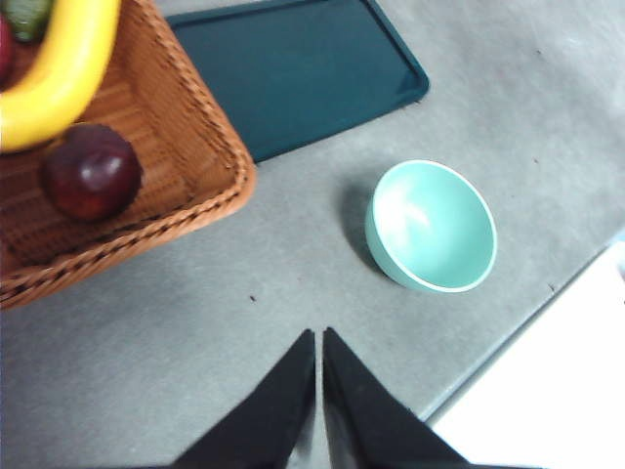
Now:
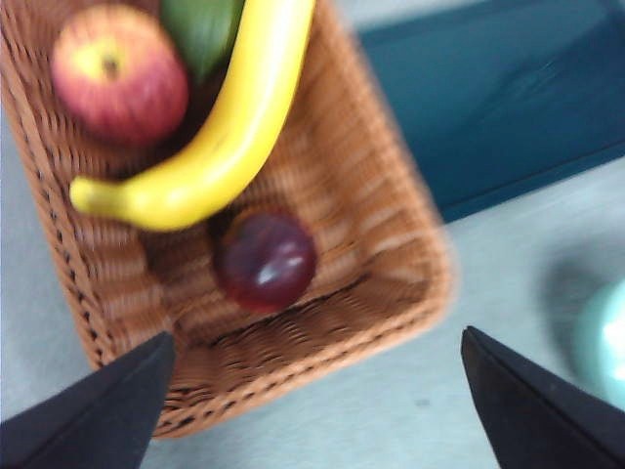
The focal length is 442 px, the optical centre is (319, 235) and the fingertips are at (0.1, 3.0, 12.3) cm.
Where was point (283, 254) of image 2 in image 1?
[103, 152]
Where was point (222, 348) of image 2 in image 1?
[56, 257]
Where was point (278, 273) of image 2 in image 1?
[100, 167]
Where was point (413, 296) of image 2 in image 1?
[226, 186]
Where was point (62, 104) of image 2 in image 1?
out of view
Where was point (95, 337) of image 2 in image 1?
out of view
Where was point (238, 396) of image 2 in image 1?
[69, 265]
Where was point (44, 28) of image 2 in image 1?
out of view
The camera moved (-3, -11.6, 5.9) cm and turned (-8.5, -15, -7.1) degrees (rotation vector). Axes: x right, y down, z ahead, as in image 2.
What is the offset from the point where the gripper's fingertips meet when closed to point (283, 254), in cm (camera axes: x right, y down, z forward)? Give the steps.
In image 1: (103, 152)
Lens distortion: small
Corrected for the turn = (103, 152) rotated by (8.5, 15, 7.1) degrees = (242, 73)
Parallax in y = 73 - 254 = -181 px
Pixels from centre = 73 - 235 = -162 px
Depth = (focal length * move down - pixels from centre * move ahead) / parallax = (442 * (-11.6) - (-162) * 5.9) / (-181) = (-5127.2 - (-955.8)) / (-181) = -4171.4 / (-181) = 23.0 cm
Right of the camera = (x - centre x) * depth / focal length = (283 - 319) * 23.0 / 442 = -1.9 cm
Down from the camera = (y - centre y) * depth / focal length = (254 - 235) * 23.0 / 442 = 1.0 cm
From the fingertips = (right, down, depth) - fingertips = (-1.9, 1.0, 23.0) - (0.1, 3.0, 12.3) = (-2.0, -2.0, 10.7) cm
Between the fingers? no
